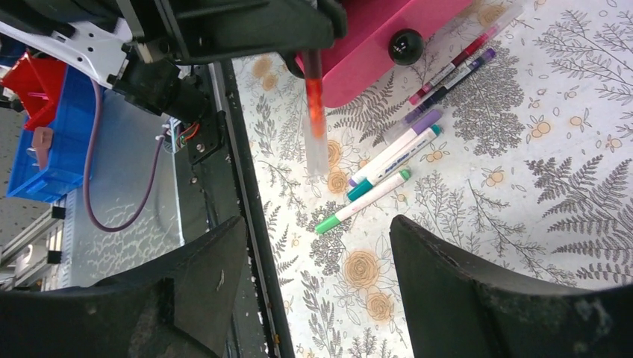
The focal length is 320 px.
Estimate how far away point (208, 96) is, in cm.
55.8
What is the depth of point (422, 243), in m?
0.105
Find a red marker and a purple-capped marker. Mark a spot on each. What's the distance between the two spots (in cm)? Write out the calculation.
Red marker: pixel (491, 35), depth ~ 33.7 cm
Purple-capped marker: pixel (431, 117), depth ~ 34.6 cm
Difference in the image plane ~ 10.5 cm
Depth difference = 34.6 - 33.7 = 0.9 cm
Distance = sqrt(difference in the image plane**2 + depth difference**2) = sqrt(10.5**2 + 0.9**2) = 10.5 cm
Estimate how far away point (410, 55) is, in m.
0.277
